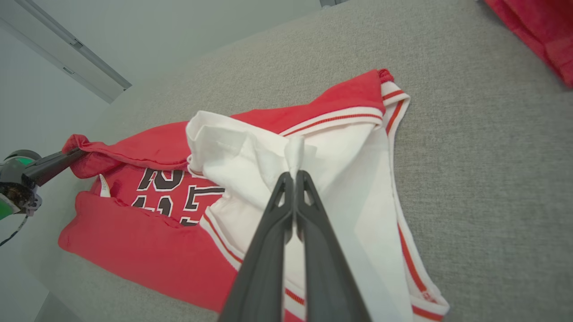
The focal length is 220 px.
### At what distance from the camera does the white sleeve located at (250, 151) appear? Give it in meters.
From the lens, the white sleeve located at (250, 151) is about 0.15 meters away.

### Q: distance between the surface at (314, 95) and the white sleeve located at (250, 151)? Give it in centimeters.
Straight-line distance, the surface at (314, 95) to the white sleeve located at (250, 151): 10 centimeters.

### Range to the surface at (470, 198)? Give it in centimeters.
In this image, the depth of the surface at (470, 198) is roughly 12 centimeters.

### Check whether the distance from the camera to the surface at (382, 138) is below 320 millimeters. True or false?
True.

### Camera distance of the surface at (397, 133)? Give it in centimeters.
The distance between the lens and the surface at (397, 133) is 16 centimeters.

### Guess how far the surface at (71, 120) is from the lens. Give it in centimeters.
Along the camera's viewing axis, the surface at (71, 120) is 86 centimeters out.

